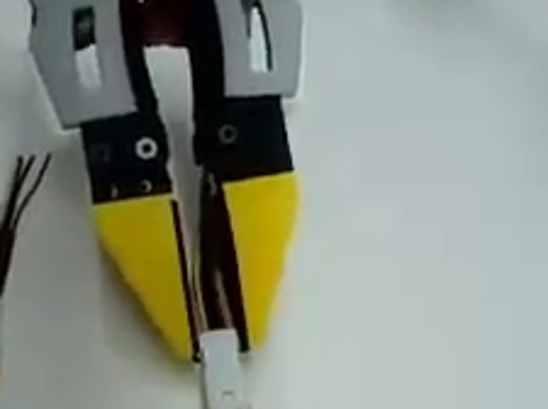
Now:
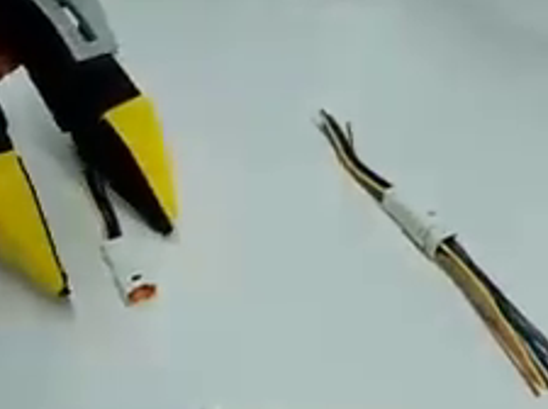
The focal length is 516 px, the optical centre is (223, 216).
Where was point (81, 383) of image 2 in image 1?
out of view
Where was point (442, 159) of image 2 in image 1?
[438, 302]
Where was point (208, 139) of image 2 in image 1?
hidden
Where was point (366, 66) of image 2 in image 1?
[411, 140]
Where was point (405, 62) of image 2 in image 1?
[463, 144]
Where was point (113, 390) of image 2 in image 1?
out of view
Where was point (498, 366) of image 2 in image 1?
out of view
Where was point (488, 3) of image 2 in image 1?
out of view
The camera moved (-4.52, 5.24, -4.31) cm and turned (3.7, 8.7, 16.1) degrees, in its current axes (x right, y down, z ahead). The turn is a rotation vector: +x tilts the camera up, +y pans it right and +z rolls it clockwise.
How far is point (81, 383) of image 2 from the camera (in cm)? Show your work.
Match in image 1: out of view, so can't triangulate
Depth by eye ≈ 14.1 cm
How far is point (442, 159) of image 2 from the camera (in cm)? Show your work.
Match in image 1: (438, 302)
Lens distortion: too large to triangulate
Depth by eye ≈ 23.4 cm
